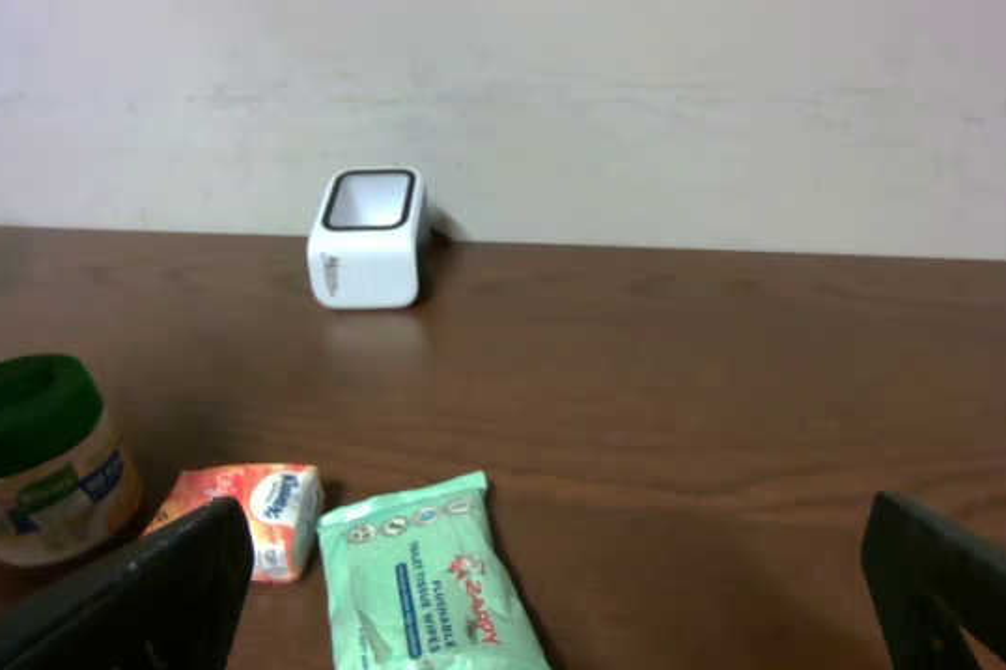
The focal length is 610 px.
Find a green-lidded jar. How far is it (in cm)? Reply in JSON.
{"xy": [47, 476], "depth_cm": 27.0}
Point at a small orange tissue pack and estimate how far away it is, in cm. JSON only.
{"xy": [277, 491], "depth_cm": 28.6}
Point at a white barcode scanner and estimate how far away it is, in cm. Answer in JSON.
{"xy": [366, 241], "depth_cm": 47.6}
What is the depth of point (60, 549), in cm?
28.7
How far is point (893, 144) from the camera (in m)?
0.526
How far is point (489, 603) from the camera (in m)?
0.242
